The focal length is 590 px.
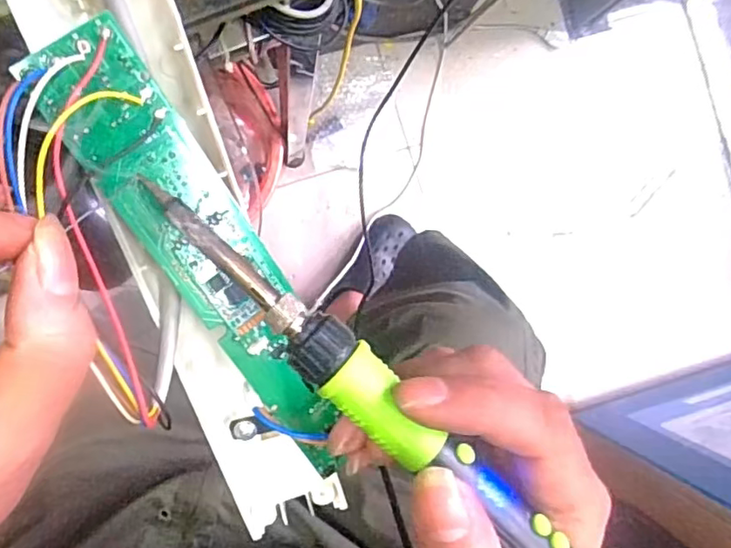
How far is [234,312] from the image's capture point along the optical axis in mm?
215

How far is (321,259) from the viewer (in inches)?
41.65

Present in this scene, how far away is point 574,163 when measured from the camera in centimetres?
117.1

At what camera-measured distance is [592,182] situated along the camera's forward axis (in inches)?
46.65

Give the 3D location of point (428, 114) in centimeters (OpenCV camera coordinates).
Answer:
(11.4, -29.5, 109.6)

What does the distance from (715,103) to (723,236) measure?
0.878 ft

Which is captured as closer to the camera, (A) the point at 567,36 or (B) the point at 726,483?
(B) the point at 726,483

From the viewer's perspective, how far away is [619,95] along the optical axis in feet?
3.871

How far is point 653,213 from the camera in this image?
1207 mm

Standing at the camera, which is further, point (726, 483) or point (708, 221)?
point (708, 221)

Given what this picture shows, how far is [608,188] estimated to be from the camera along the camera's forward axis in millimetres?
1193

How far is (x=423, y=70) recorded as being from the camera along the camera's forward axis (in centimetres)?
108.6

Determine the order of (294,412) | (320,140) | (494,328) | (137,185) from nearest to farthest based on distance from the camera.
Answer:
(137,185) → (294,412) → (494,328) → (320,140)

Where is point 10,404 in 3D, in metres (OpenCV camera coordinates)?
(-0.092, 0.034, 0.148)

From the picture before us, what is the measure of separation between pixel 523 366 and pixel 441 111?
0.709m

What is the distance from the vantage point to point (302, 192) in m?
1.042

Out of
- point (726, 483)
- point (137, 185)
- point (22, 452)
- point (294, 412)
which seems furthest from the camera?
point (726, 483)

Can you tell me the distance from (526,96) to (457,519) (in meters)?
1.085

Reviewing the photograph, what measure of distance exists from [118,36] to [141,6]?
2.0 cm

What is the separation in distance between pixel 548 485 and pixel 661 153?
1.184 meters

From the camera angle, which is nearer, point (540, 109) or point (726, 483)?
point (726, 483)

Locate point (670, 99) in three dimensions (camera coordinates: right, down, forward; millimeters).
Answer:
(600, -347, 1213)

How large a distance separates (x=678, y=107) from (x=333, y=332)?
4.125 feet
